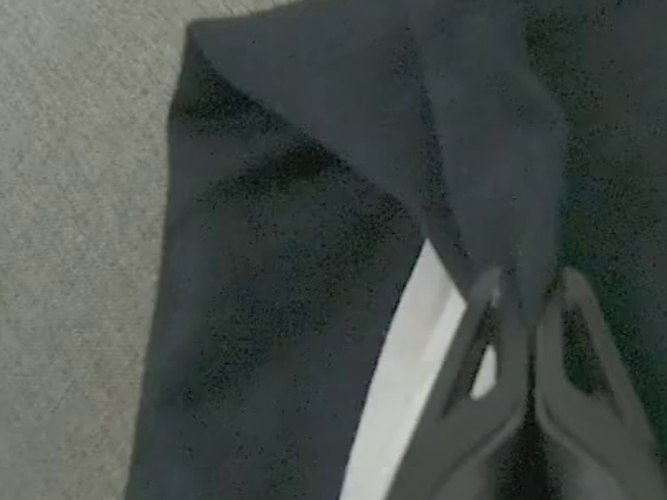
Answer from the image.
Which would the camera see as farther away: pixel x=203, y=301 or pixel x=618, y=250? Pixel x=203, y=301.
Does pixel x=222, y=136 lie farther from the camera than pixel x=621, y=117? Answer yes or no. Yes.
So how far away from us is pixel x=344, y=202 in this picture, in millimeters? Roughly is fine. Approximately 163 mm.
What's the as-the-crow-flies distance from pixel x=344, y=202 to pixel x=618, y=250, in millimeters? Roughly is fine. Approximately 57 mm.
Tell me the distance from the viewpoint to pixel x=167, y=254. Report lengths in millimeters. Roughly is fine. Approximately 175 mm.
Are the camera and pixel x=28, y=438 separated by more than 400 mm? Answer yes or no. No.
